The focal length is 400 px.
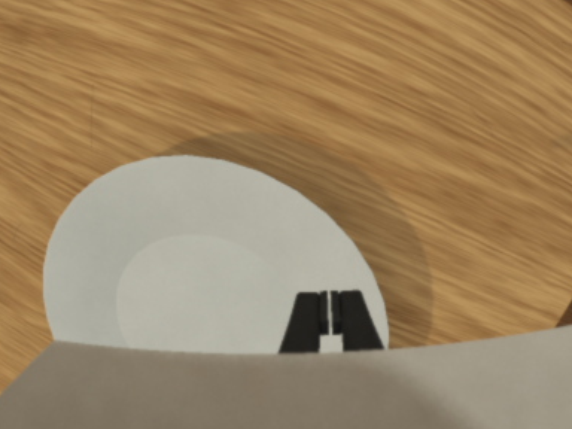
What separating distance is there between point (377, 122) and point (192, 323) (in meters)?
0.149

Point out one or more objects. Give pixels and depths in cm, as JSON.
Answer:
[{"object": "plate", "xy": [195, 259], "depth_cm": 21.1}]

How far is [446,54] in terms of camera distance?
17.3 cm

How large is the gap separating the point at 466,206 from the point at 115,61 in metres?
0.198

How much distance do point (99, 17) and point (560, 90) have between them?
24.9cm

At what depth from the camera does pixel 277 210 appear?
0.609 feet

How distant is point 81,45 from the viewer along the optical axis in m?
0.189

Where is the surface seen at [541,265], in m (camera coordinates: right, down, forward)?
(0.144, 0.031, 0.196)

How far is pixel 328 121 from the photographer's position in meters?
0.188

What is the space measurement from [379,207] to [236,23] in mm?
115

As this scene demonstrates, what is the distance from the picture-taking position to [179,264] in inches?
8.37

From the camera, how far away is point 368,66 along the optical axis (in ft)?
0.586

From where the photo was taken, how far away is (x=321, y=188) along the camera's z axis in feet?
0.648

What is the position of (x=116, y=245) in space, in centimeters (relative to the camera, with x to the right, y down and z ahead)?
(-9.3, 1.7, 20.9)

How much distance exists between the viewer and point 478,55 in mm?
171
